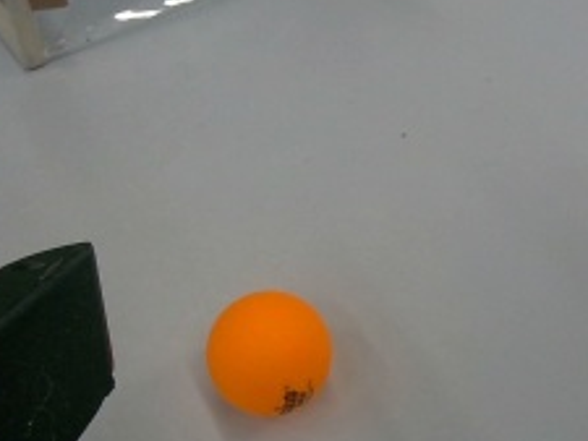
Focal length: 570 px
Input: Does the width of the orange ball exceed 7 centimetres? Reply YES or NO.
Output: NO
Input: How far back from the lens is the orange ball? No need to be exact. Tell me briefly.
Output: Depth: 17 centimetres.
